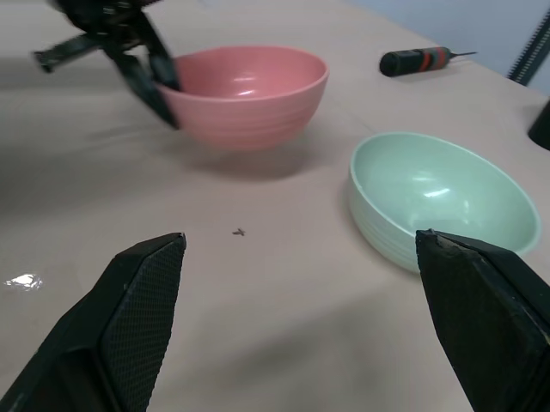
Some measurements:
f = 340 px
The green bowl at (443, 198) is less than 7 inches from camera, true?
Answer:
no
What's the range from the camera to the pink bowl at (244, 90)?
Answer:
Looks like 12.9 inches.
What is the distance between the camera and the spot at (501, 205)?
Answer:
Estimated at 9.8 inches.
